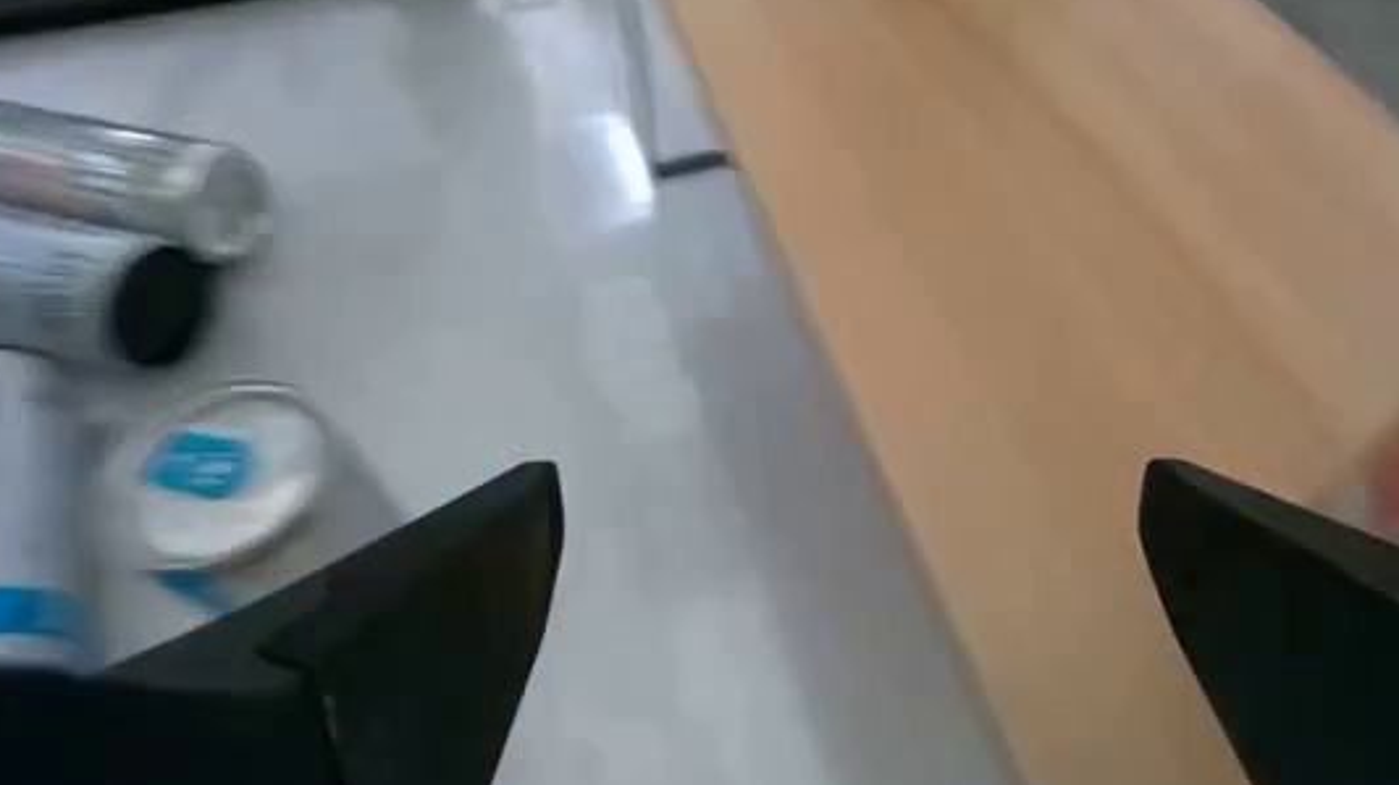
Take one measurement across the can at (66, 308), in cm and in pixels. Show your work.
Real span ≈ 5.4 cm
Endpoints: (60, 355), (77, 225)
Span in pixels = √((77 - 60)² + (355 - 225)²) = 131 px
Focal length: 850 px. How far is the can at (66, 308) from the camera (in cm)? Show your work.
Distance from the camera = focal length · real span / span in pixels = 850 · 5.4 / 131 = 35.0 cm
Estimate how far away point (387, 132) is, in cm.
47.5
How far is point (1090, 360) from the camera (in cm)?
20.4
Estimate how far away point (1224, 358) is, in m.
0.204
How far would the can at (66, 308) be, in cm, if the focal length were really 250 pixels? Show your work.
Distance from the camera = focal length · real span / span in pixels = 250 · 5.4 / 131 = 10.3 cm
